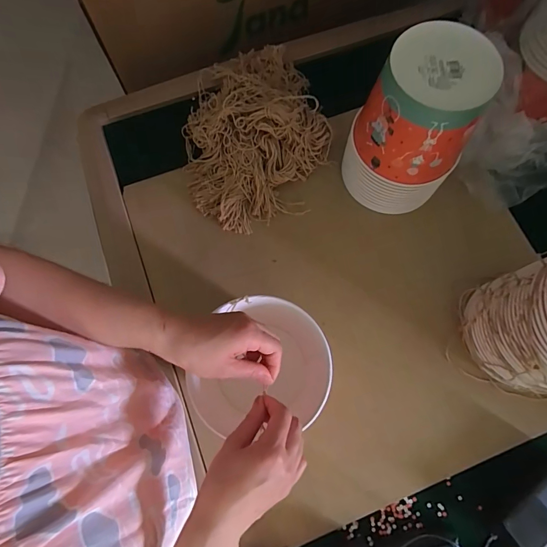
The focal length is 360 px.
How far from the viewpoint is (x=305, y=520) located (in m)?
0.489

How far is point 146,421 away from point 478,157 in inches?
23.82

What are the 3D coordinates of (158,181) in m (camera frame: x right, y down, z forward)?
(-0.197, -0.157, 0.624)

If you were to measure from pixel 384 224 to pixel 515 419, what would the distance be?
13.44 inches

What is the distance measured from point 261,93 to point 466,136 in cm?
31.5

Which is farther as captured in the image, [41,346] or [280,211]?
[280,211]

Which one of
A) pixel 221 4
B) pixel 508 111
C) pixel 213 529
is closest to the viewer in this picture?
pixel 213 529

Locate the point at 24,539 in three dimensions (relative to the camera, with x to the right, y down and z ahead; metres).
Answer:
(-0.142, 0.152, 0.208)

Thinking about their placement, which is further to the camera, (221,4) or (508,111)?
(221,4)

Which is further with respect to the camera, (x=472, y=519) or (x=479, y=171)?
(x=479, y=171)

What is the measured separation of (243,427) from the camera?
0.350 metres

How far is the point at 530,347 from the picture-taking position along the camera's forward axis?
0.420m

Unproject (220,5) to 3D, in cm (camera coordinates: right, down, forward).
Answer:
(-10.1, -51.4, 69.9)

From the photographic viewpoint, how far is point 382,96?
44.4 centimetres

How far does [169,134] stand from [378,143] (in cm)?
44.0

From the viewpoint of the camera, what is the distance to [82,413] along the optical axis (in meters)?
0.287

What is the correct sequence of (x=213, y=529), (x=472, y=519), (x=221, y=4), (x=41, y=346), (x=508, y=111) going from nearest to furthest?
(x=41, y=346) → (x=213, y=529) → (x=472, y=519) → (x=508, y=111) → (x=221, y=4)

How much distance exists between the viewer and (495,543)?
0.481m

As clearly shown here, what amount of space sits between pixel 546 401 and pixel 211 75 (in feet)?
2.483

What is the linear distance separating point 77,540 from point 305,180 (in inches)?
21.24

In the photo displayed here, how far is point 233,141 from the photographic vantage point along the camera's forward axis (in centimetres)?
58.8

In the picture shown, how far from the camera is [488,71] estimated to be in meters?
0.421

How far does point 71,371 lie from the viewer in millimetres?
283
